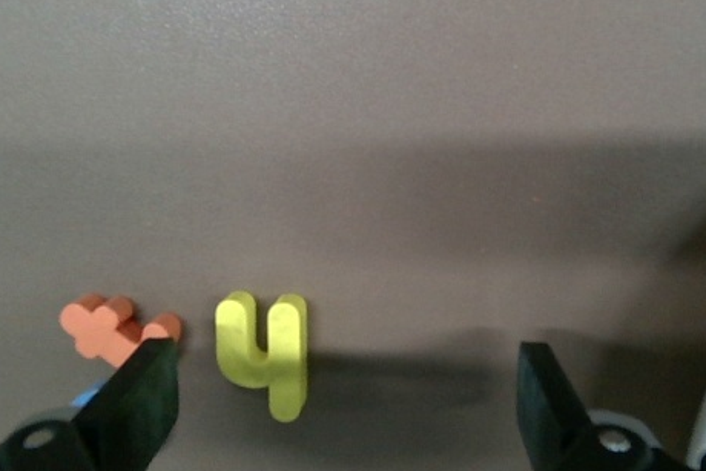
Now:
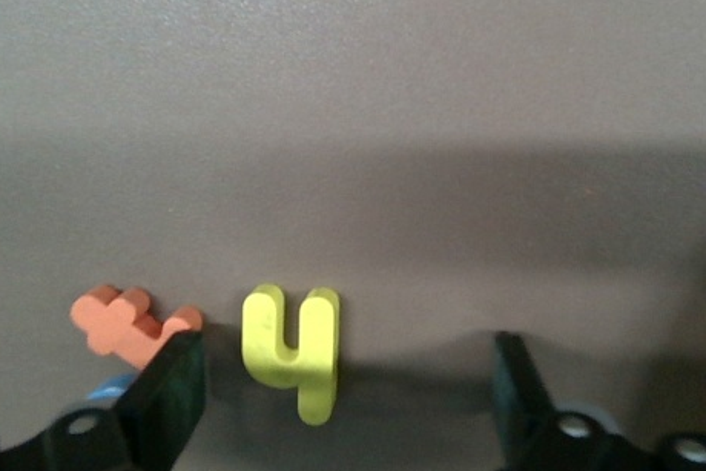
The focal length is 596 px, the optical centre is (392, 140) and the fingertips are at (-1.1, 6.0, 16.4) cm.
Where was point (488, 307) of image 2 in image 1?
[456, 303]
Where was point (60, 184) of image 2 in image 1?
[48, 202]
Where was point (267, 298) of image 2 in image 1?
[238, 305]
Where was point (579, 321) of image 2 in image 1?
[539, 312]
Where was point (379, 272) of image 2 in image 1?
[346, 276]
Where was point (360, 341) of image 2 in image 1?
[330, 341]
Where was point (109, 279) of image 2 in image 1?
[95, 289]
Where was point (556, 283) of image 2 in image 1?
[519, 277]
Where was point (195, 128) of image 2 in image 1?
[169, 147]
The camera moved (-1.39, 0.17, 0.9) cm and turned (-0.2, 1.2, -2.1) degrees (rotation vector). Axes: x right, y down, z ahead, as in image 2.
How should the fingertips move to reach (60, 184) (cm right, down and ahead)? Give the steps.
Same point in image 1: (48, 202)
Lens distortion: small
Corrected for the turn = (48, 202) rotated by (0.2, -1.2, 2.1) degrees = (29, 188)
Parallax in x = 29 - 60 = -31 px
Pixels from centre = 29 - 392 = -363 px
Depth = (focal length * move right - pixels from centre * move ahead) / parallax = (596 * (-1.39) - (-363) * 0.9) / (-31) = (-828.44 - (-326.7)) / (-31) = -501.74 / (-31) = 16.2 cm
Right of the camera = (x - centre x) * depth / focal length = (60 - 392) * 16.2 / 596 = -9.0 cm
Down from the camera = (y - centre y) * depth / focal length = (184 - 140) * 16.2 / 596 = 1.2 cm
Offset = (right, down, depth) - fingertips = (-9.0, 1.2, 16.2) - (-1.1, 6.0, 16.4) = (-7.9, -4.8, -0.2) cm
Would the fingertips close on that exact spot? no
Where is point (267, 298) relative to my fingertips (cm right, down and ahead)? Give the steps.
Same point in image 1: (238, 305)
Lens distortion: small
Corrected for the turn = (238, 305) rotated by (0.2, -1.2, 2.1) degrees = (219, 298)
Parallax in x = 219 - 267 = -48 px
Pixels from centre = 219 - 392 = -173 px
Depth = (focal length * move right - pixels from centre * move ahead) / parallax = (596 * (-1.39) - (-173) * 0.9) / (-48) = (-828.44 - (-155.7)) / (-48) = -672.74 / (-48) = 14.0 cm
Right of the camera = (x - centre x) * depth / focal length = (267 - 392) * 14.0 / 596 = -2.9 cm
Down from the camera = (y - centre y) * depth / focal length = (298 - 140) * 14.0 / 596 = 3.7 cm
Offset = (right, down, depth) - fingertips = (-2.9, 3.7, 14.0) - (-1.1, 6.0, 16.4) = (-1.8, -2.3, -2.4) cm
Would the fingertips close on that exact spot? no
